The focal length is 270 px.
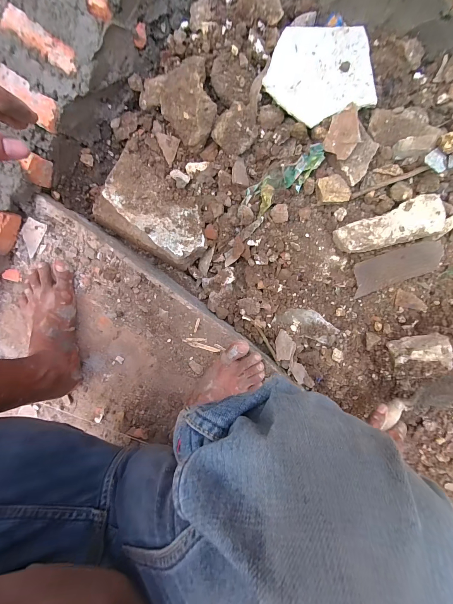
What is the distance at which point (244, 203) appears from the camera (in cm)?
48.5

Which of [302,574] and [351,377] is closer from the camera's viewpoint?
[302,574]

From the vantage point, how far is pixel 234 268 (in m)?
0.526

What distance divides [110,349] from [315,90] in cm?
56.7

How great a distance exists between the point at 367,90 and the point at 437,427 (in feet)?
2.027

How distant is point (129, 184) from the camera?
470 mm

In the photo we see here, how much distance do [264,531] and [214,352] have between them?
403mm

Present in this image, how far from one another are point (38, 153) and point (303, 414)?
1.713 feet

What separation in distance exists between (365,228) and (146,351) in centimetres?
43.6

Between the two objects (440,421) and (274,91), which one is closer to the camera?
(274,91)

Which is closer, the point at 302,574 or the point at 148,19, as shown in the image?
the point at 302,574

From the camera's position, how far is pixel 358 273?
1.541 feet

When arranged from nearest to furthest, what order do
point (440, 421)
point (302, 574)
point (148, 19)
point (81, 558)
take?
point (302, 574) → point (81, 558) → point (148, 19) → point (440, 421)

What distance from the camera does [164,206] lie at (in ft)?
1.585

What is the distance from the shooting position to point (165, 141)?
0.472m

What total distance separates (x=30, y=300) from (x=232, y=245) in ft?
1.228

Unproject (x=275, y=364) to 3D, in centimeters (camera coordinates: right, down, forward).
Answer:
(9.4, 11.9, 52.0)

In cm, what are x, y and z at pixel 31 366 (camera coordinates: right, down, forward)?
(-29.5, 9.8, 41.2)

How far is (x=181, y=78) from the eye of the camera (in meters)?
0.407

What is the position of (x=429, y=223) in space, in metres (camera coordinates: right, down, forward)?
(0.330, -0.127, 0.443)

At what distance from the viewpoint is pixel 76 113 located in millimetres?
415

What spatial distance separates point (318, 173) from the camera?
46.6 centimetres

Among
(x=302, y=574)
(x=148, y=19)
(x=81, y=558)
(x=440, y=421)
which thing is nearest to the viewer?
(x=302, y=574)
